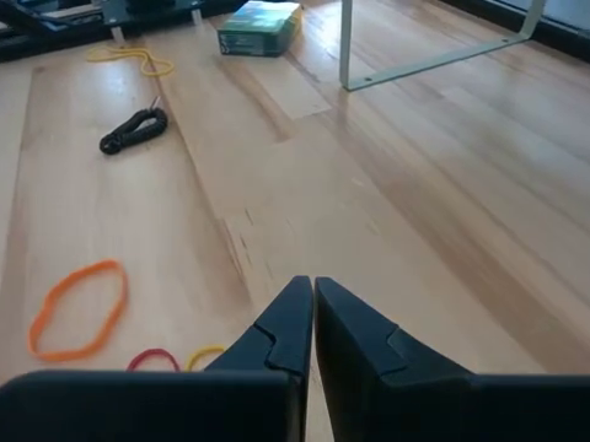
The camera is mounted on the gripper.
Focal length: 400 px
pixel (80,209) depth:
286 millimeters
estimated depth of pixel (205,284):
233 millimeters
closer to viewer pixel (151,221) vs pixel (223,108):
pixel (151,221)
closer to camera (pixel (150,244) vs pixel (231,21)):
pixel (150,244)
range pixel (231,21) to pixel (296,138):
218 millimeters
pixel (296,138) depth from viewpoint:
334 millimeters
